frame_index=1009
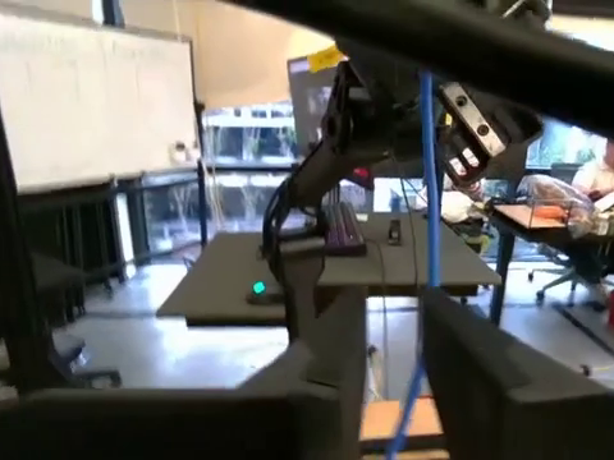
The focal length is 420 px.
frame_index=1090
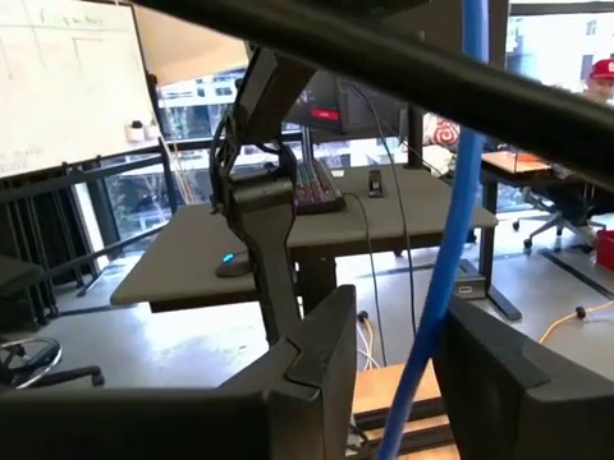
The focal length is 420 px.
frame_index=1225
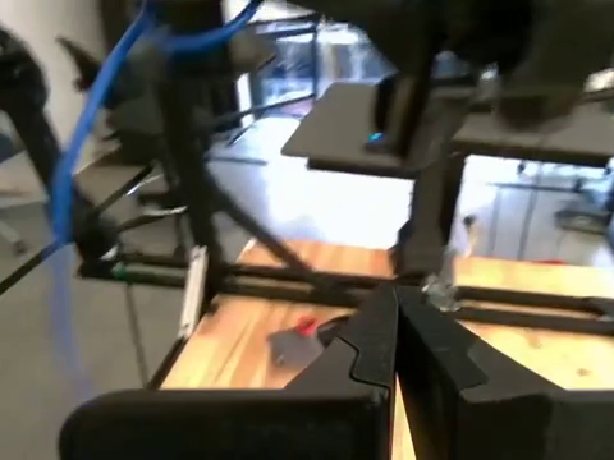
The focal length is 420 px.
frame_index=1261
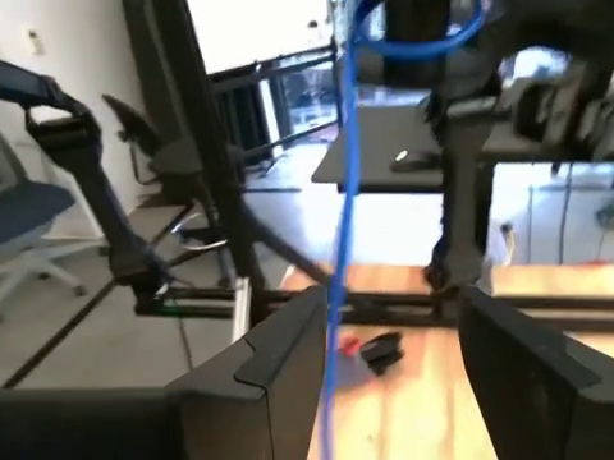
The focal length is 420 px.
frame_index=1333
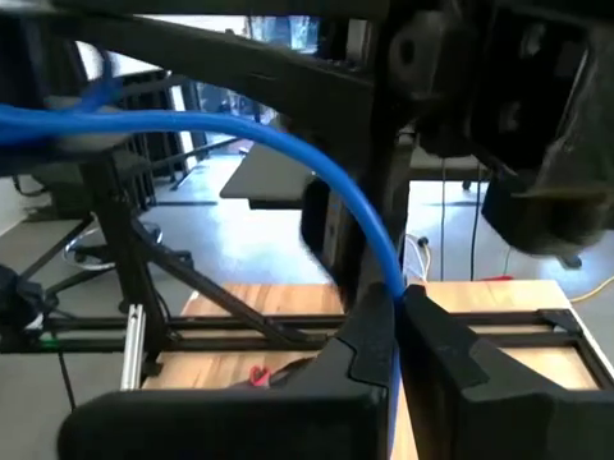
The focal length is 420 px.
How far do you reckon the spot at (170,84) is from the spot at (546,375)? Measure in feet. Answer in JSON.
{"estimate_ft": 9.2}
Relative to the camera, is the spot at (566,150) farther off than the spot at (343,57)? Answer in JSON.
{"estimate": false}
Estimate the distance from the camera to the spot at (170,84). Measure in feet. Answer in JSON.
{"estimate_ft": 9.2}
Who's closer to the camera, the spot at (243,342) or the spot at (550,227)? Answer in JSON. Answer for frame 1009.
{"estimate": "spot at (550,227)"}
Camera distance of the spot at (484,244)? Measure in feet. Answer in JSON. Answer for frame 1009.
{"estimate_ft": 9.6}
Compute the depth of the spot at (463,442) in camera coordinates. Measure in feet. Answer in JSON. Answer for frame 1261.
{"estimate_ft": 1.8}
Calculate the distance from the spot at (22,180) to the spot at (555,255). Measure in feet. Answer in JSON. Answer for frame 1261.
{"estimate_ft": 9.8}
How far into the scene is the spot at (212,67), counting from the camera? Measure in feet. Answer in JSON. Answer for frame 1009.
{"estimate_ft": 10.5}
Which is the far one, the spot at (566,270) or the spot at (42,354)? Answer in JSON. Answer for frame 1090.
{"estimate": "spot at (566,270)"}
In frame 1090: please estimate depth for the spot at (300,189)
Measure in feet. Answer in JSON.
{"estimate_ft": 3.4}
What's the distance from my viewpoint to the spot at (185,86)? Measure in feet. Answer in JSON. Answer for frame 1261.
{"estimate_ft": 2.0}
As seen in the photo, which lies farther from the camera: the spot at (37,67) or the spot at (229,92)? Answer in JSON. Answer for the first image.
{"estimate": "spot at (229,92)"}
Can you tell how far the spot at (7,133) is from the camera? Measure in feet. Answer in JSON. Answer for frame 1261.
{"estimate_ft": 8.0}
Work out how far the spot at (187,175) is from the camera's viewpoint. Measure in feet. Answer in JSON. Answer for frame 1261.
{"estimate_ft": 6.8}
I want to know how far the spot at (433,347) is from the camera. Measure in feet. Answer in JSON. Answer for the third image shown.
{"estimate_ft": 0.2}
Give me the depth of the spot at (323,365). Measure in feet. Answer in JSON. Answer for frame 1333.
{"estimate_ft": 0.2}
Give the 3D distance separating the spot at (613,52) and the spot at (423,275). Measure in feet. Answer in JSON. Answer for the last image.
{"estimate_ft": 7.0}
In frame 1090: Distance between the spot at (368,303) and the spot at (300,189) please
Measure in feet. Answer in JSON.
{"estimate_ft": 5.2}
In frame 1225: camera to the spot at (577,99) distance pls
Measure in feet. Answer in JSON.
{"estimate_ft": 0.5}
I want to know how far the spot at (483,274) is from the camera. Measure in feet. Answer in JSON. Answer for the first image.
{"estimate_ft": 3.1}
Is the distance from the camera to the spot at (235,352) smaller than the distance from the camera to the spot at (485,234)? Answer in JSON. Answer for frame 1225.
{"estimate": true}
